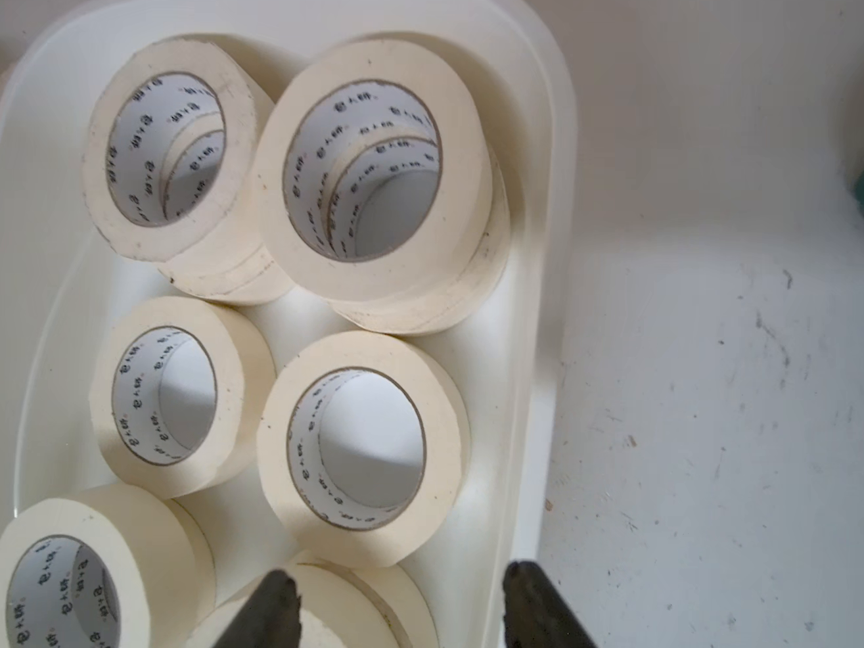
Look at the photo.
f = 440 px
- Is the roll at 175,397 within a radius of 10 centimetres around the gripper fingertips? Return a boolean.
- False
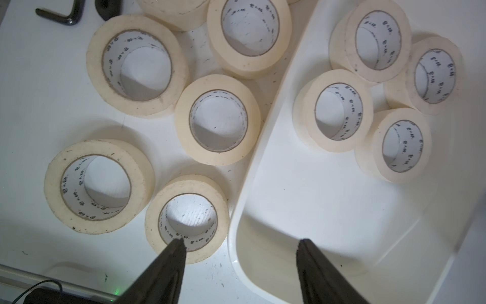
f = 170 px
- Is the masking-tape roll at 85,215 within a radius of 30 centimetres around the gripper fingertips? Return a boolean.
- True
